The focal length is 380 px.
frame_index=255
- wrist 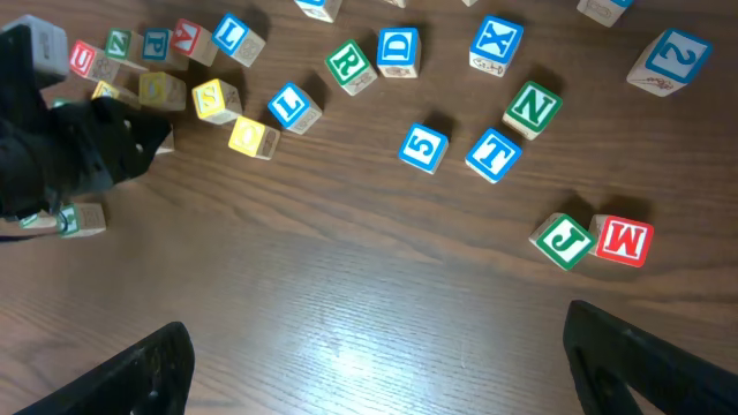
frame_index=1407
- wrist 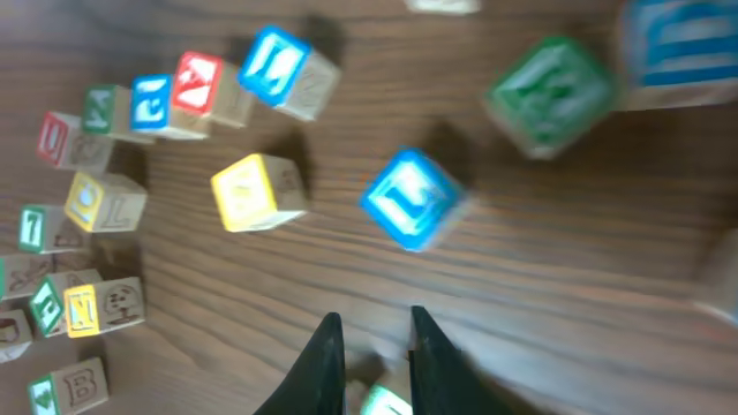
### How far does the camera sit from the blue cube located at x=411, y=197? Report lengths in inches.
5.7

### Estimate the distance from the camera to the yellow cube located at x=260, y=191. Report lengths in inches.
6.8

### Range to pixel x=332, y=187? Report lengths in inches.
7.6

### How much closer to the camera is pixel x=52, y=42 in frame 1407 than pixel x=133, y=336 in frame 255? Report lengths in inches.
4.2

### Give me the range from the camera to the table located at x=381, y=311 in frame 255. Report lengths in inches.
13.1

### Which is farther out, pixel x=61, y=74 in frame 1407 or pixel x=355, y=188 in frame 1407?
pixel x=61, y=74 in frame 1407

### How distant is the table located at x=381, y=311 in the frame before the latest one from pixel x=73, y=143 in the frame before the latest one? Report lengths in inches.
11.0

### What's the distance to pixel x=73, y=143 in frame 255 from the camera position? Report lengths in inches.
11.0

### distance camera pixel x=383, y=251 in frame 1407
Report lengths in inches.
7.2

